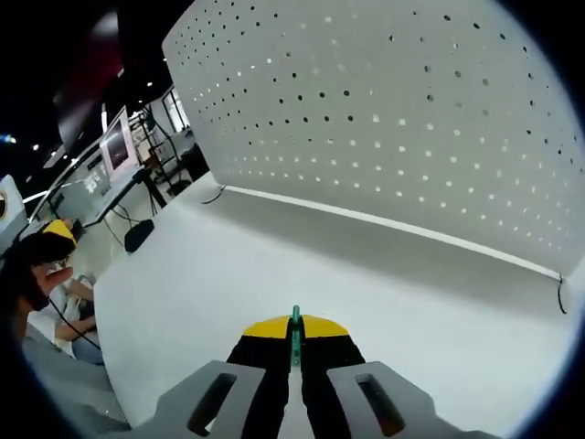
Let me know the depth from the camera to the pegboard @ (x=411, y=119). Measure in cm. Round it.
around 12 centimetres
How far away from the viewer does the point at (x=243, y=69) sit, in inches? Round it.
around 7 inches
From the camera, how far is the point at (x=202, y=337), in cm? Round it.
around 17 centimetres
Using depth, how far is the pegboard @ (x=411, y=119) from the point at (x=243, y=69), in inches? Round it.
around 8 inches
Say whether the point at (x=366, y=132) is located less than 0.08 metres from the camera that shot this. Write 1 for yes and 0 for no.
0
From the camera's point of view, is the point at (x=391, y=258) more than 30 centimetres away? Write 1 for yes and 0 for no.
0
